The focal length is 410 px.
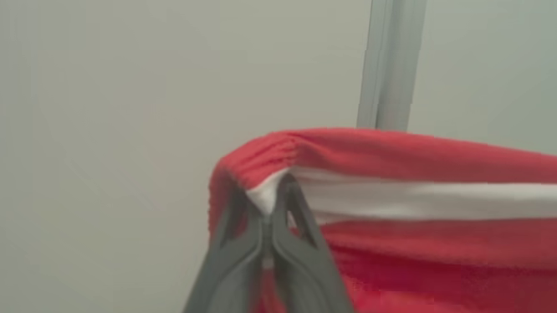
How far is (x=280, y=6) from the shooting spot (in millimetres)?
421

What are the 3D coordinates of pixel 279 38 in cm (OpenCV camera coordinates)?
(0.1, -12.2, 42.9)

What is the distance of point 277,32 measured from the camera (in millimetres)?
426

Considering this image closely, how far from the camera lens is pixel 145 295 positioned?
0.424m

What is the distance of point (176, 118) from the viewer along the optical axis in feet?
1.322

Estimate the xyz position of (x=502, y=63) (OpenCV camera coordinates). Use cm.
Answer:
(26.0, -10.8, 47.6)

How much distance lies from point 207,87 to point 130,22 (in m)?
0.092

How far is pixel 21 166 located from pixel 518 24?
53.9 cm

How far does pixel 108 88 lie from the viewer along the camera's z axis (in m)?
0.372

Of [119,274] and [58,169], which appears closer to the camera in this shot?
[58,169]

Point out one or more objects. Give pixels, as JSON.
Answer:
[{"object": "garment", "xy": [508, 270]}]

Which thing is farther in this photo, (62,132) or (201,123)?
(201,123)

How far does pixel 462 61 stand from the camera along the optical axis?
464mm

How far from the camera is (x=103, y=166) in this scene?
38.4 centimetres

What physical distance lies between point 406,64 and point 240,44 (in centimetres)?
18.3

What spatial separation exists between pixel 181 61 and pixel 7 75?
14.7 centimetres

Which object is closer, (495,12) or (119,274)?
(119,274)

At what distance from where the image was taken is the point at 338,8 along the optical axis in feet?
1.460
